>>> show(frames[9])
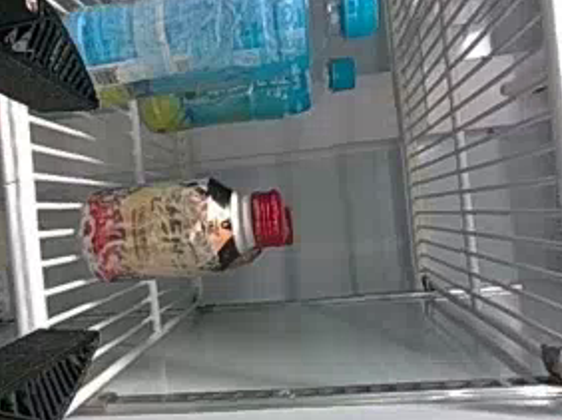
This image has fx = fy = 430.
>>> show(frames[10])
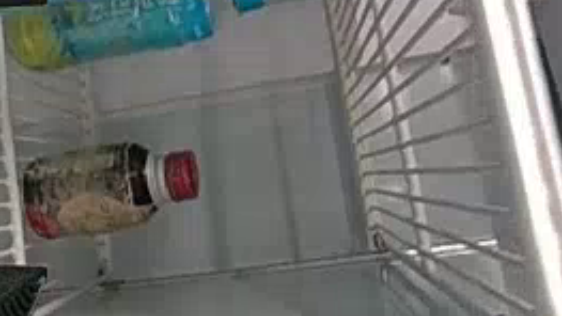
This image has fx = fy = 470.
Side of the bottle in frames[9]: left.
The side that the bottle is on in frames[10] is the left.
